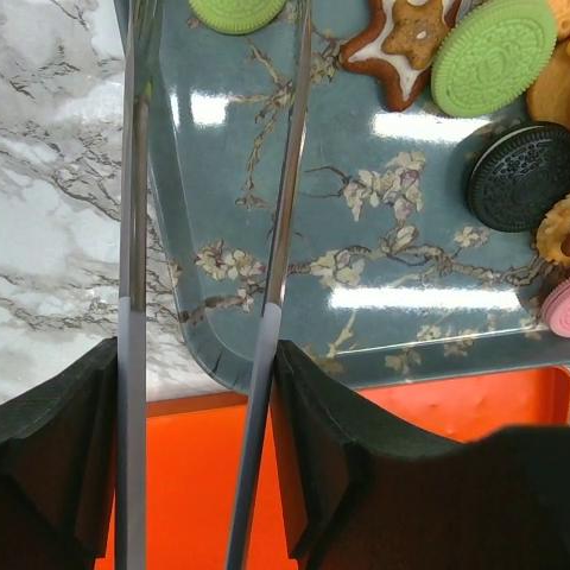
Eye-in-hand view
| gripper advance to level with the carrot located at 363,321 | no carrot in this image |
| green cookie (x, y) | 492,56 |
| required lateral move for the star located at 406,36 | right |
